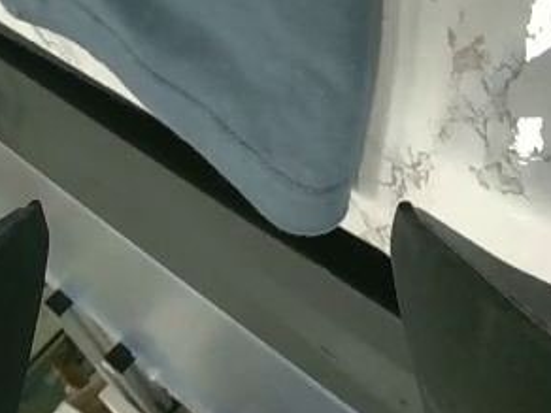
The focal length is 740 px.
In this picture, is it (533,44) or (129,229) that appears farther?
(129,229)

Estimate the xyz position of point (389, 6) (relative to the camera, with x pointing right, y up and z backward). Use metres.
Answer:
(0.021, 0.038, -0.137)

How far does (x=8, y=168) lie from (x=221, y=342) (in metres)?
0.20

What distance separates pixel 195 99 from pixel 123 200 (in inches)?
7.36

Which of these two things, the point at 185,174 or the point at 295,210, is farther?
the point at 185,174

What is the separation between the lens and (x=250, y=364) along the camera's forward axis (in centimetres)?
43.1

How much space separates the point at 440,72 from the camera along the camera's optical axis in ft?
0.46

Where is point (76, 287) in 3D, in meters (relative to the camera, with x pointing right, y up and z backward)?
(-0.200, -0.080, -0.742)

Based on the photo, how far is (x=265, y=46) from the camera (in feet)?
0.51

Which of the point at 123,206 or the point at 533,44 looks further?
the point at 123,206

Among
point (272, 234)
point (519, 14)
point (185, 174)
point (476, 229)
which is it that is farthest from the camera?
point (185, 174)

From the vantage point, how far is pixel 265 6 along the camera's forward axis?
145 millimetres

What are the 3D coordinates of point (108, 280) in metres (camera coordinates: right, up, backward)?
(-0.127, -0.055, -0.561)

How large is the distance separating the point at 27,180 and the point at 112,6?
33.9 centimetres

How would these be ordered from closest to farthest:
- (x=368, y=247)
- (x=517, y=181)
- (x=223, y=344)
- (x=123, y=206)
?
(x=517, y=181) → (x=368, y=247) → (x=123, y=206) → (x=223, y=344)

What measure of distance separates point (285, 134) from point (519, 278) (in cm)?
8.0

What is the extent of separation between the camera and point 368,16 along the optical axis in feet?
0.44

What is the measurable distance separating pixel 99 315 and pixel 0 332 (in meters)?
0.69

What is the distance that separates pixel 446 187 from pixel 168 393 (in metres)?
0.76

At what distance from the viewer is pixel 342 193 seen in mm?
183

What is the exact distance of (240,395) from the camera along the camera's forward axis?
1.712ft

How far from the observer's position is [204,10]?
0.17m

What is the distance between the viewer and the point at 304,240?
253 mm
